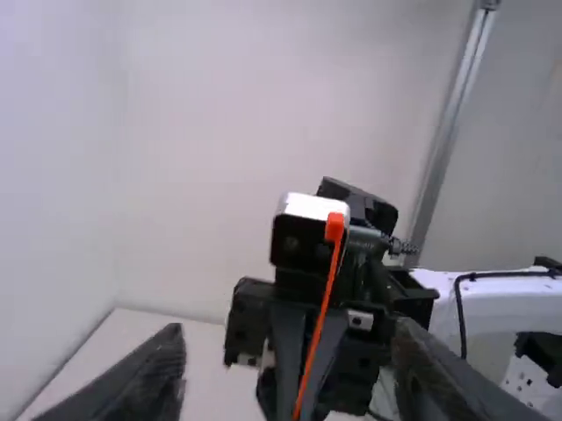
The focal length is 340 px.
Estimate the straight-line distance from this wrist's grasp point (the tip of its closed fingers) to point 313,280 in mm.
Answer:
123

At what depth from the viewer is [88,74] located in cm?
69.7

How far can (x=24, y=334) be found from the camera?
2.057ft

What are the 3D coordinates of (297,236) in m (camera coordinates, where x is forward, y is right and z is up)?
(0.196, 0.005, -0.013)

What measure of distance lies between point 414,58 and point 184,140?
23.69 inches

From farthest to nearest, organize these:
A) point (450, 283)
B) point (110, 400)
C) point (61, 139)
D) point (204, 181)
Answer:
point (204, 181), point (61, 139), point (450, 283), point (110, 400)

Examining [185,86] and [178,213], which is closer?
[185,86]

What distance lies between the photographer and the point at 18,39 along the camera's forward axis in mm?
517

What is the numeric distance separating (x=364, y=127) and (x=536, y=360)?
2.033 ft

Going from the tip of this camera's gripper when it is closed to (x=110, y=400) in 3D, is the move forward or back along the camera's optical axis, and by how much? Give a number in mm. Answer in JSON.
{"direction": "back", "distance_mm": 38}

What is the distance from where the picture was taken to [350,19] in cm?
79.8

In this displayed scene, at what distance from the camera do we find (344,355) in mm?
218

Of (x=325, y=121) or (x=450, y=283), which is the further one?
(x=325, y=121)

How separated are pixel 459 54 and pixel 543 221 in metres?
0.511

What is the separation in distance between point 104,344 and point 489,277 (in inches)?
33.71

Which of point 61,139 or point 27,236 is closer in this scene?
point 27,236

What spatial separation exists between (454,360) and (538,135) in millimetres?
1026

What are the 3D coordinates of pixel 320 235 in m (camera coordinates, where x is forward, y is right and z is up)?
(0.192, 0.018, -0.012)

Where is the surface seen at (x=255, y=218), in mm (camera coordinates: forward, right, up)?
(932, -91, -13)

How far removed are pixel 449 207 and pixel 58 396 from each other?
1.002 metres

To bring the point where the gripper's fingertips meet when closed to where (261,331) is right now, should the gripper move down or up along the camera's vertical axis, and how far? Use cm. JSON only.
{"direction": "down", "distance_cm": 4.0}

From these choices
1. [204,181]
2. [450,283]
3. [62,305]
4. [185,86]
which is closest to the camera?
[450,283]

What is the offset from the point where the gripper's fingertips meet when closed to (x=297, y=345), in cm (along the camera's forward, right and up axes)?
(8.5, 0.4, -3.5)

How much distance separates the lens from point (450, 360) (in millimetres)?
68

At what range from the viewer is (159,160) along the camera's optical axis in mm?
888

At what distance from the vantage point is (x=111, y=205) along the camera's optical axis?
2.897 ft

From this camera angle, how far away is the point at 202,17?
79.5 cm
